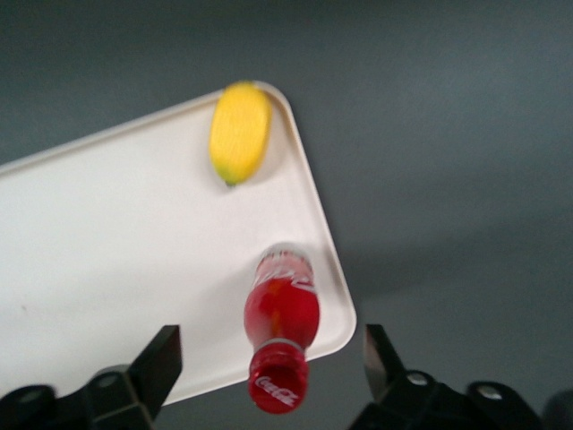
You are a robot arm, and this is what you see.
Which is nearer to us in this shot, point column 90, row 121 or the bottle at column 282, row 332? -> the bottle at column 282, row 332
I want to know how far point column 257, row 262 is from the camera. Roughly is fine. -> approx. 13 inches
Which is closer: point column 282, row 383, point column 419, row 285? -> point column 282, row 383
